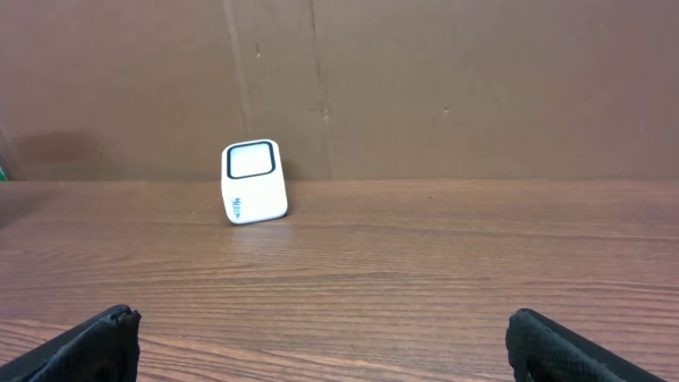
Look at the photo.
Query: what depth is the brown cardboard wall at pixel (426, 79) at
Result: 55.3 cm.
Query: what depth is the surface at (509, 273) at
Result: 38.4 cm.
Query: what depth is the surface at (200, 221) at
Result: 55.7 cm.
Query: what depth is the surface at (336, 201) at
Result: 57.8 cm.
